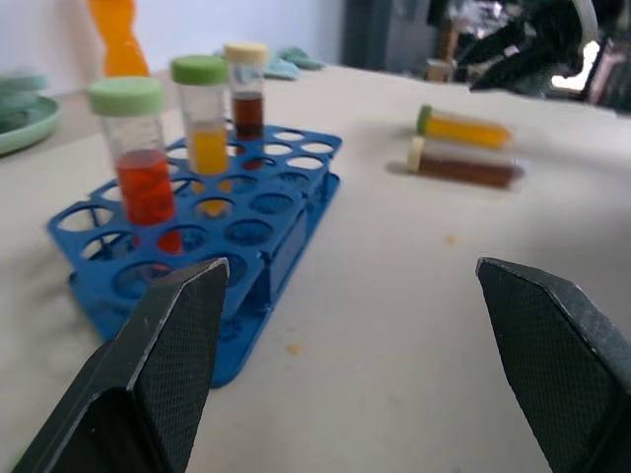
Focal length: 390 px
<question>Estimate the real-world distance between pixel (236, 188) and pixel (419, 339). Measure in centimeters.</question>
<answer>15.9 cm or so.</answer>
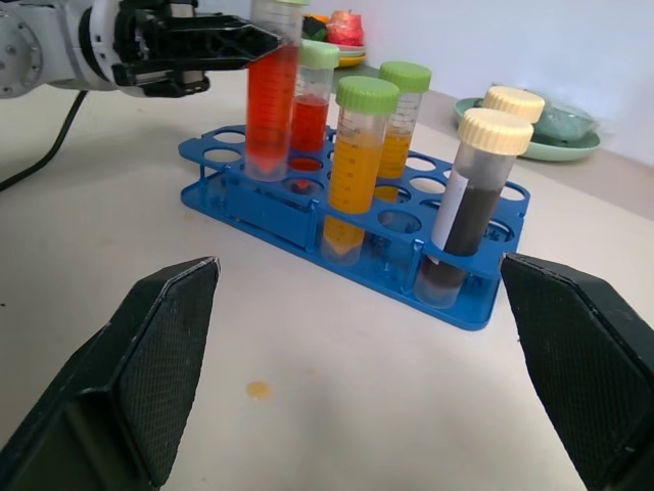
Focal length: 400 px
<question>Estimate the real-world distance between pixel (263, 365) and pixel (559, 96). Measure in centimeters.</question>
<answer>60.3 cm or so.</answer>
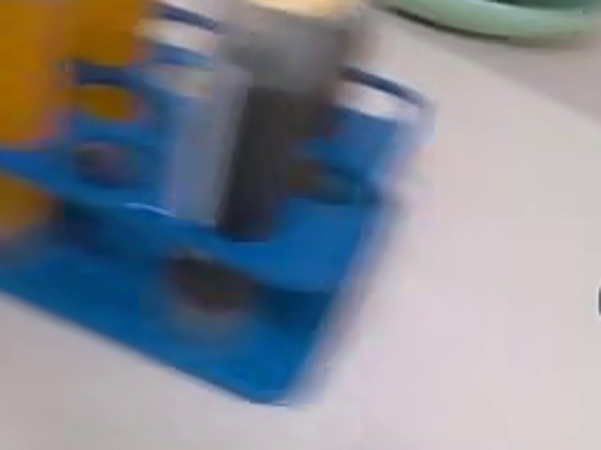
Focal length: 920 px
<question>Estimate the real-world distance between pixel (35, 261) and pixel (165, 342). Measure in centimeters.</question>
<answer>4.8 cm or so.</answer>
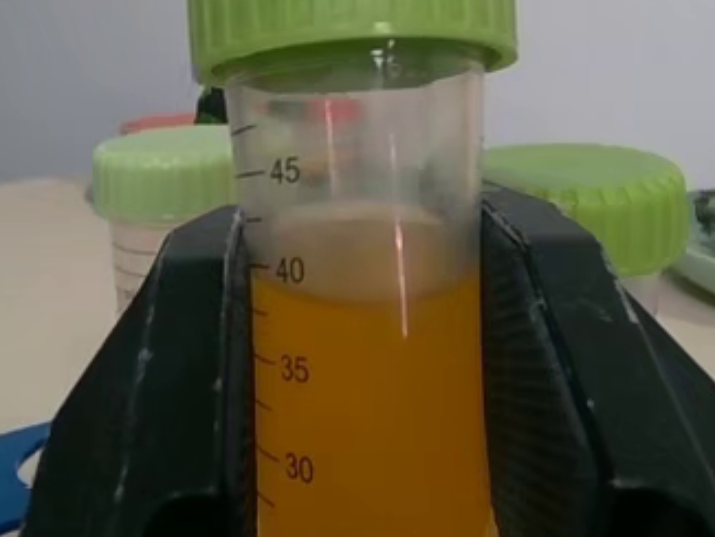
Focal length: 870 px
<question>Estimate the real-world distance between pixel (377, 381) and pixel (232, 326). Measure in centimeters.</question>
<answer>1.8 cm or so.</answer>
